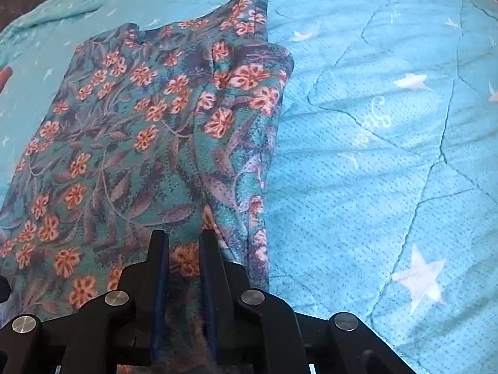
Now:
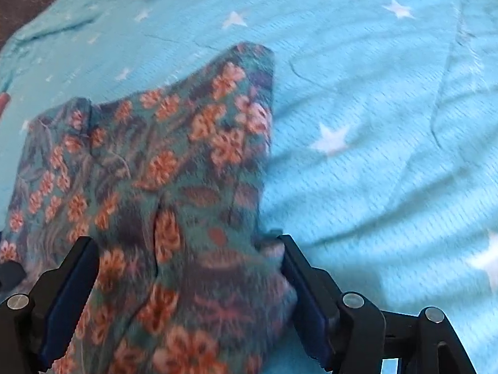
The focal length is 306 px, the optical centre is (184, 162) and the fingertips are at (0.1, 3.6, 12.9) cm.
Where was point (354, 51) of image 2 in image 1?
[314, 5]
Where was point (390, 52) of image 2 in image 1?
[336, 6]
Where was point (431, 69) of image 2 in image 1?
[362, 14]
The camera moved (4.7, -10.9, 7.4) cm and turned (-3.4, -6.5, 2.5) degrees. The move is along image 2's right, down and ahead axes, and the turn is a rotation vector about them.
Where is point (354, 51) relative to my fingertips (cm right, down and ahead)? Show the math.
Same point in image 1: (314, 5)
Lens distortion: too large to triangulate
Depth ~ 15.6 cm
Right of the camera ~ 10.3 cm
Down from the camera ~ -6.7 cm
Offset = (right, down, depth) - fingertips = (10.3, -6.7, 15.6) - (0.1, 3.6, 12.9) = (10.2, -10.3, 2.7) cm
Between the fingers? no
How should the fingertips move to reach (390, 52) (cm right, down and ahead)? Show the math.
Same point in image 1: (336, 6)
Lens distortion: too large to triangulate
Depth ~ 14.6 cm
Right of the camera ~ 12.5 cm
Down from the camera ~ -6.7 cm
Offset = (right, down, depth) - fingertips = (12.5, -6.7, 14.6) - (0.1, 3.6, 12.9) = (12.4, -10.3, 1.7) cm
Between the fingers? no
